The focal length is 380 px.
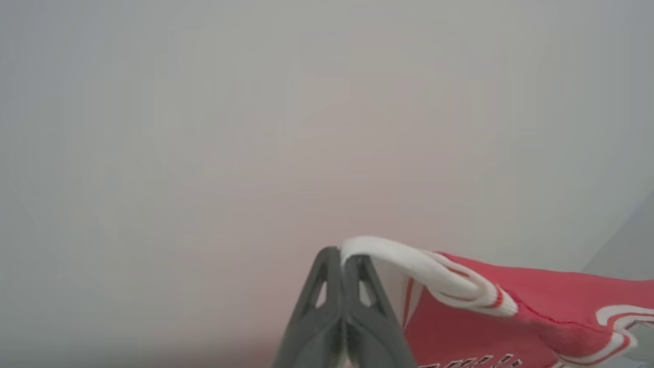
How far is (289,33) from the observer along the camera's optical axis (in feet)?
0.87

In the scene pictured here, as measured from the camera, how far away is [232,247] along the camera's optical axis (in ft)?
1.07

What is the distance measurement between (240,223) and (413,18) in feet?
0.70

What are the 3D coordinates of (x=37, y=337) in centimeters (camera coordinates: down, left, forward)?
(13.0, 24.5, 31.6)

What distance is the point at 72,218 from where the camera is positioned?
27.7 centimetres

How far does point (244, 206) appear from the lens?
1.027ft

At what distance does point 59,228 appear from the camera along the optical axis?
277mm

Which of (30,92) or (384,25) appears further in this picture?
(384,25)

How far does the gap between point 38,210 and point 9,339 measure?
0.14m

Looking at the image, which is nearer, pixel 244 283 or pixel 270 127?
pixel 270 127

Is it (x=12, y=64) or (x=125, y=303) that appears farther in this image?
(x=125, y=303)

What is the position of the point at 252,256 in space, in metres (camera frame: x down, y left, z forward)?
(0.065, 0.067, 0.337)

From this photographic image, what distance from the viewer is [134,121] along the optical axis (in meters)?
0.26

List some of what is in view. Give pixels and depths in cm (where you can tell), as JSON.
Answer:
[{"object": "shirt", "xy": [546, 307]}, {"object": "pale wall", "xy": [165, 84], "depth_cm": 25.8}]

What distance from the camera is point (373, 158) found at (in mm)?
329

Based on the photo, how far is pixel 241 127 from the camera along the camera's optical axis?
28.4 cm

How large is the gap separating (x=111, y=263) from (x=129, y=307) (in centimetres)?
4.9

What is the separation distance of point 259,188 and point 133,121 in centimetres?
10.1
